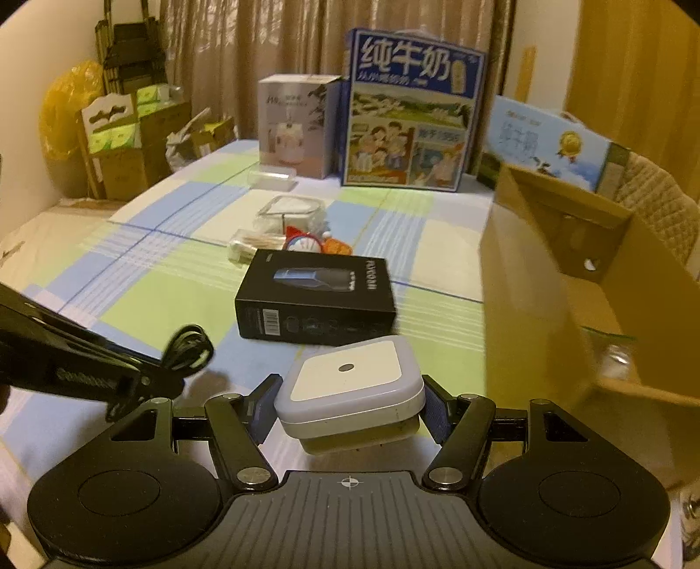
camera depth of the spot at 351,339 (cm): 27
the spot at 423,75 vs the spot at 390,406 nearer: spot at 390,406
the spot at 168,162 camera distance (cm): 101
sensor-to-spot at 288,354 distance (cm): 26
